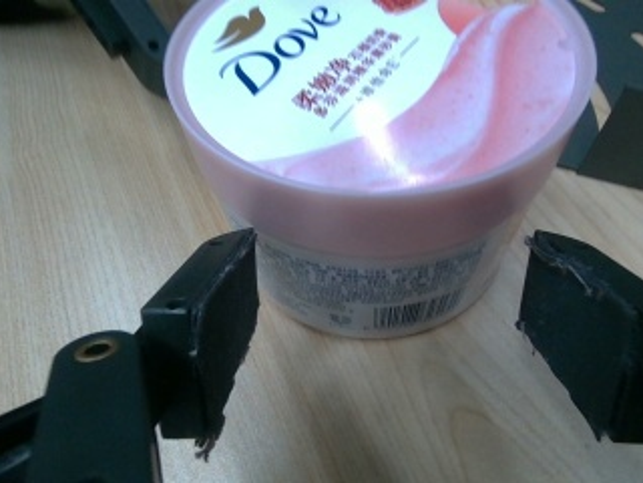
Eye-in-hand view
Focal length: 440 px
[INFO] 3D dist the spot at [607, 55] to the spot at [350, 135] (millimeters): 186
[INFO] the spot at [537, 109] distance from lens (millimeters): 83
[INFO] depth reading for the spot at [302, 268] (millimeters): 102
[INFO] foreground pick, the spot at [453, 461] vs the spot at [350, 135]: spot at [350, 135]
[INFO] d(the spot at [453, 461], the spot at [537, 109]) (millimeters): 89
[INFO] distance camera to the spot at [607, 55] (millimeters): 197
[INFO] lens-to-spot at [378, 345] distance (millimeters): 132
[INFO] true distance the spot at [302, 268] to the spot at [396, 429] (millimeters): 54
